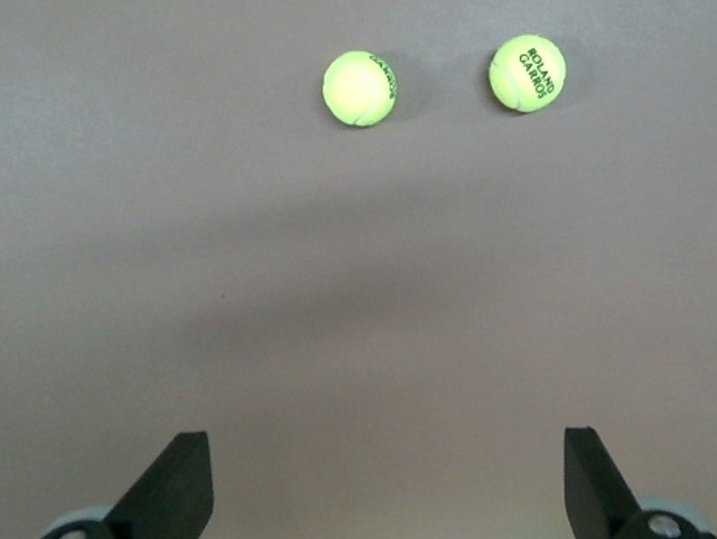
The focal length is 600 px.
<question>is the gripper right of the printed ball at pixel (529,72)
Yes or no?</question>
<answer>no</answer>
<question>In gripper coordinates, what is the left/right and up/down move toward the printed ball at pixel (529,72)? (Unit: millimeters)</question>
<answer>right: 105 mm / up: 146 mm</answer>
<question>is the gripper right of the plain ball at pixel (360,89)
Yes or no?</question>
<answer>yes</answer>
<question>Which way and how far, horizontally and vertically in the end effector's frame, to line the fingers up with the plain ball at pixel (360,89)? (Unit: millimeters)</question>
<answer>left: 45 mm / up: 131 mm</answer>
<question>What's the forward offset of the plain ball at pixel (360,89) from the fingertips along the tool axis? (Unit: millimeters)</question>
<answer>around 386 mm</answer>
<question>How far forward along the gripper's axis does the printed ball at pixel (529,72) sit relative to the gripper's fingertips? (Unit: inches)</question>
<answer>around 15.1 in</answer>
